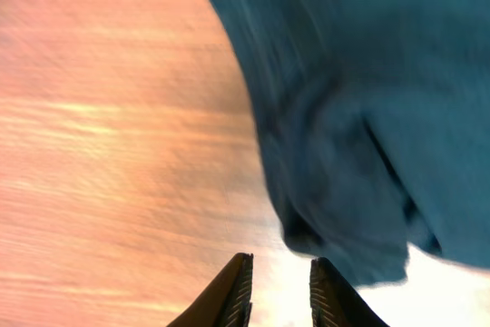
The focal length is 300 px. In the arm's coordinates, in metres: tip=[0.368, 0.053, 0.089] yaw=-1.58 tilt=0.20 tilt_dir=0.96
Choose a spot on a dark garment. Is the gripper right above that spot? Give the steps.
Dark garment: pixel (412, 90)
Where the gripper would land: (307, 168)
Gap right in the image ~ 0.055 m
Gap up in the image ~ 0.050 m
Image right, in the arm's axes = (cos(yaw), sin(yaw)) = (cos(-1.58), sin(-1.58)) = (-0.009, -1.000)
Image up, in the arm's axes = (-sin(yaw), cos(yaw)) = (1.000, -0.009)
Move = gap right * image right + gap up * image up = 0.055 * (-0.009, -1.000) + 0.050 * (1.000, -0.009) = (0.050, -0.055) m
Goal = tip + move = (0.368, 0.053) + (0.050, -0.055) = (0.418, -0.002) m
Distance to move = sqrt(0.050**2 + (-0.055)**2) = 0.074 m
Lined up (within 0.02 m)? 0.074 >= 0.02, so no
